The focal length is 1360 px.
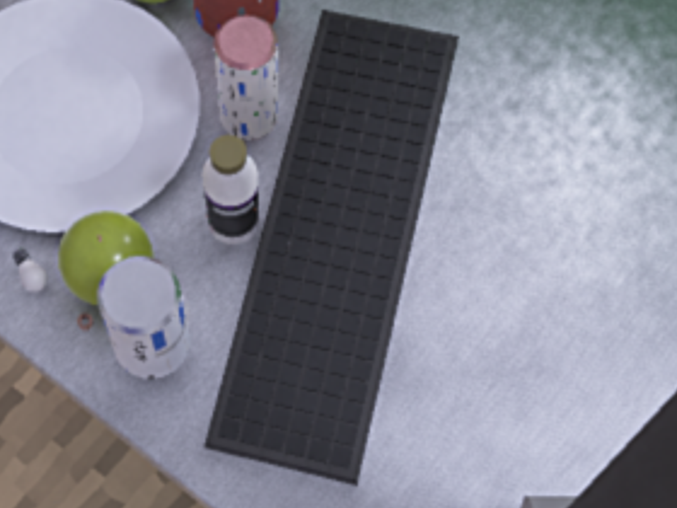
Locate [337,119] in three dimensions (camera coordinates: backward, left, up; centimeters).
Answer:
(-123.7, 0.2, 12.1)

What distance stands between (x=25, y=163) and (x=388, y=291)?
1.152ft

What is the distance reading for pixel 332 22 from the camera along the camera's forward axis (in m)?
1.276

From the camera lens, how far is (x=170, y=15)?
1.293 m

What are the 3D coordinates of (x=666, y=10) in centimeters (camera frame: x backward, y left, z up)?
(-131.3, -30.4, 22.7)

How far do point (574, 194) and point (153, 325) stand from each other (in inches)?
16.30

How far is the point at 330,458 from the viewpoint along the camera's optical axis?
1119mm

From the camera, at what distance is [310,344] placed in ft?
3.793

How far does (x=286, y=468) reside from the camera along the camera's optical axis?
1125mm

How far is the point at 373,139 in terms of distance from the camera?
4.038 feet

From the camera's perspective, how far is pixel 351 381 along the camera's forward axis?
1142mm

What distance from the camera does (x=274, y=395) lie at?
3.732 ft

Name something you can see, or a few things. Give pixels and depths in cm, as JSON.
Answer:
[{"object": "can", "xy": [143, 315], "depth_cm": 104.6}]
